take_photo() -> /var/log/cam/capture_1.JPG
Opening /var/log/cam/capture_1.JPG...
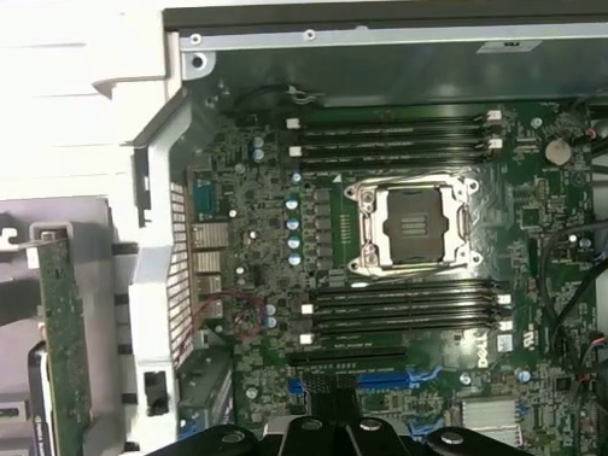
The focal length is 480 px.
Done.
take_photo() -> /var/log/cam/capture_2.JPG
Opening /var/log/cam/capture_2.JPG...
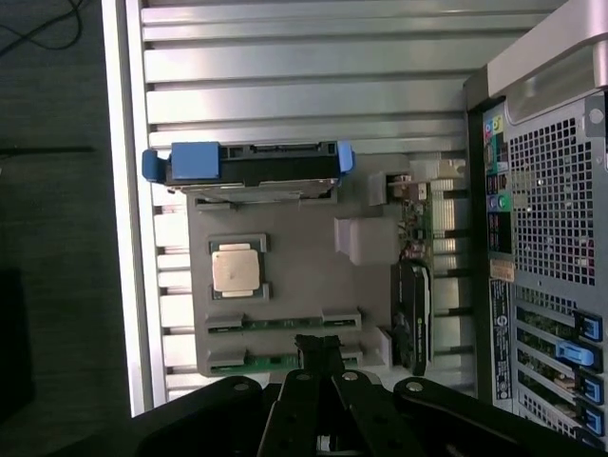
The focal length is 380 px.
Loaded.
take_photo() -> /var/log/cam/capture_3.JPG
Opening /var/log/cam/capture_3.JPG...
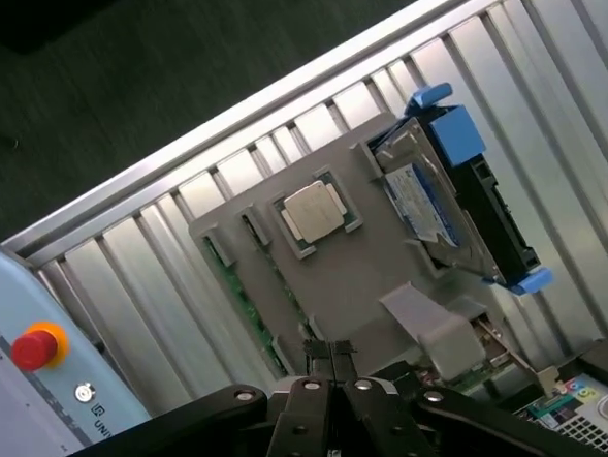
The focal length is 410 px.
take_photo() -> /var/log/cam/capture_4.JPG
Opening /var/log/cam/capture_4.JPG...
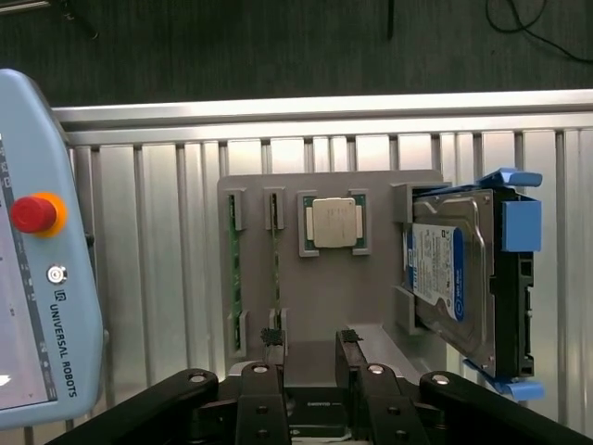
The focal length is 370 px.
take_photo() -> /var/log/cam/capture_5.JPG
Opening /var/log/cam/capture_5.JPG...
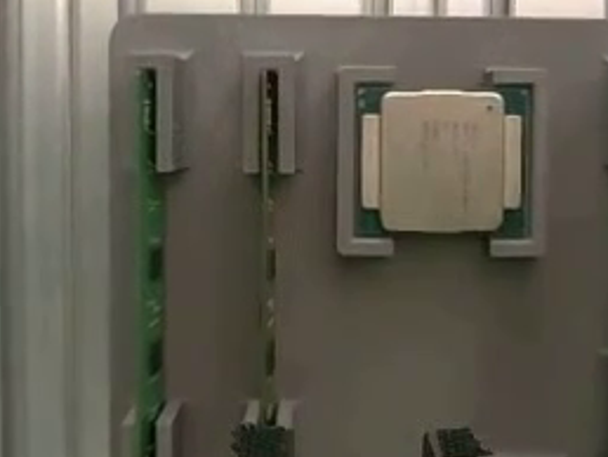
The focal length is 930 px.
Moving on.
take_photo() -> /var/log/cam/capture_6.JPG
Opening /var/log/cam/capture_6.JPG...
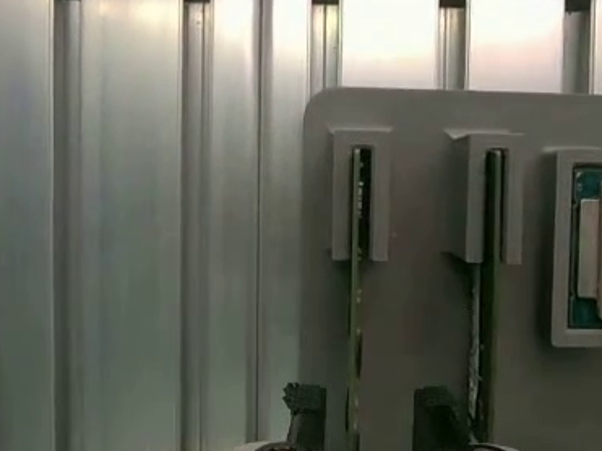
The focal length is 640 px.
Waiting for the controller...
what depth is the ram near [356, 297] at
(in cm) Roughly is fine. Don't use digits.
seventeen centimetres
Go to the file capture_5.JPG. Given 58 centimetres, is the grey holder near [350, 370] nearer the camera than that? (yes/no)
yes
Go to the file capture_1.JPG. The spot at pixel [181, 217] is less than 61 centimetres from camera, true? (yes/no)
yes
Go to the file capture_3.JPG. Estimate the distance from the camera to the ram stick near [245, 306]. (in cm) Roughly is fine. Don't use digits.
thirty-four centimetres
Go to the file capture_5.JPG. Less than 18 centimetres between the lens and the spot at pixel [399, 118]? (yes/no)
no
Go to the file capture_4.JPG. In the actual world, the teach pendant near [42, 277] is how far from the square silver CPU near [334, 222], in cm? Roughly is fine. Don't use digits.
twenty-five centimetres
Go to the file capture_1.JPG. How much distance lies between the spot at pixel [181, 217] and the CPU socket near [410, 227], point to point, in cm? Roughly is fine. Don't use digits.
seventeen centimetres
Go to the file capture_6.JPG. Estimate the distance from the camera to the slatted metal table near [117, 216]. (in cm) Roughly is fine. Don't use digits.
twenty centimetres
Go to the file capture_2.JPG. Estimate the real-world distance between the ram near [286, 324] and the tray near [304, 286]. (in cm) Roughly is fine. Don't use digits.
four centimetres
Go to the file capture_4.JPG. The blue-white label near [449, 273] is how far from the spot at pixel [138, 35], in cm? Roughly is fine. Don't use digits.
one hundred thirty centimetres
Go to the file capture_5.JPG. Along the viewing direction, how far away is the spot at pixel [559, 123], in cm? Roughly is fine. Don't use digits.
thirty centimetres
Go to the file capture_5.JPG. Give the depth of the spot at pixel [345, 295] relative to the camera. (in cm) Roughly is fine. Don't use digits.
thirty centimetres
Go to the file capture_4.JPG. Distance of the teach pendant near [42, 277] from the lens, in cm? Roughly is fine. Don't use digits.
thirty centimetres
